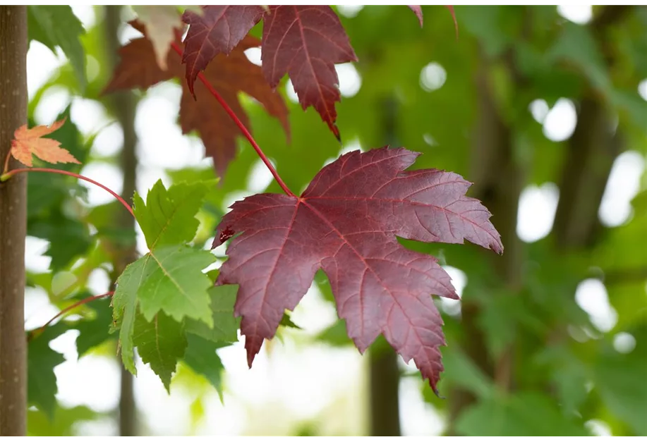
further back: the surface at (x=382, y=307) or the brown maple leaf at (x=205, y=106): The brown maple leaf at (x=205, y=106).
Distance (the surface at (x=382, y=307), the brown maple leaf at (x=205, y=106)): 144 mm.
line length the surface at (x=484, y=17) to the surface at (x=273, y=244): 291 mm.
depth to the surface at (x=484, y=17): 524 mm.
